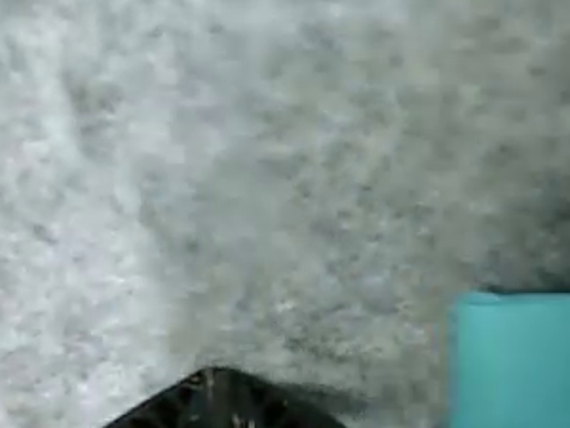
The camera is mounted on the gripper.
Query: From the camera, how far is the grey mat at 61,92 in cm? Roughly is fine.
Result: 10cm.
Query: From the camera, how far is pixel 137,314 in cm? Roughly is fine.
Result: 11cm.
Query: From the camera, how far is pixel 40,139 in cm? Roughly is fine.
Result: 10cm.
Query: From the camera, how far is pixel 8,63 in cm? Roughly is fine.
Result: 10cm.
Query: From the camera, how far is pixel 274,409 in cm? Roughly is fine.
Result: 11cm.
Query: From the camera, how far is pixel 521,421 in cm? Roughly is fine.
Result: 12cm.
